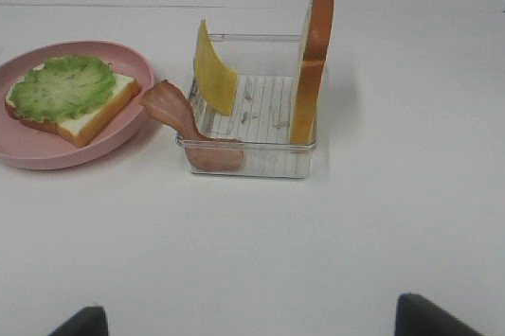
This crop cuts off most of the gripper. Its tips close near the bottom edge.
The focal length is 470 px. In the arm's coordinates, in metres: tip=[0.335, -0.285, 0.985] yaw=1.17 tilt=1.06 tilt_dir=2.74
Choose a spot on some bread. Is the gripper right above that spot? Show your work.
Bread: pixel (318, 19)
Spot straight below the gripper: below the image
Error right in the image ≈ 0.068 m
Error up in the image ≈ 0.325 m
Image right, in the arm's axes = (cos(yaw), sin(yaw)) = (cos(1.17), sin(1.17)) = (0.390, 0.921)
Image up, in the arm's axes = (-sin(yaw), cos(yaw)) = (-0.921, 0.390)
Move = error right × image right + error up × image up = 0.068 × (0.390, 0.921) + 0.325 × (-0.921, 0.390) = (-0.273, 0.189) m
Goal = tip + move = (0.335, -0.285) + (-0.273, 0.189) = (0.062, -0.096) m
Distance to move = √((-0.273)² + 0.189²) = 0.332 m
Lined up (within 0.02 m)? 0.332 ≥ 0.02, so no
